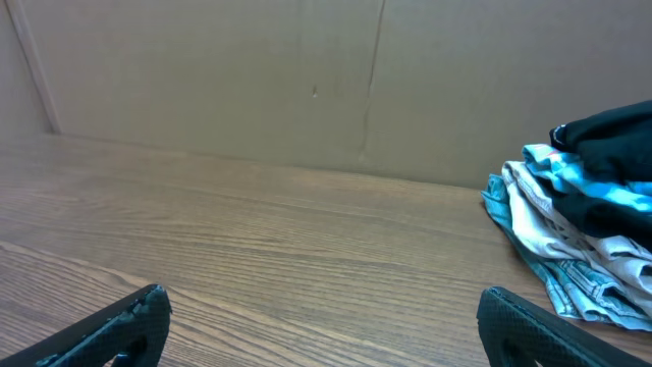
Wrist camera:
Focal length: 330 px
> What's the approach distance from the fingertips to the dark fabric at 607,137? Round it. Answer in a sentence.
Counting only the direction the gripper points, the dark fabric at 607,137 is ahead of the jaw tips by 25cm.
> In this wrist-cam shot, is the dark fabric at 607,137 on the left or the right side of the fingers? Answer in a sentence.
The dark fabric at 607,137 lies to the gripper's right.
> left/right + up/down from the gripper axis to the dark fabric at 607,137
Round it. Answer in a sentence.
The in-plane displacement from the gripper axis to the dark fabric at 607,137 amounts to 29cm right and 3cm down.
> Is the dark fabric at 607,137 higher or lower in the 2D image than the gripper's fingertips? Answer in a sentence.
The dark fabric at 607,137 is higher in the 2D image.
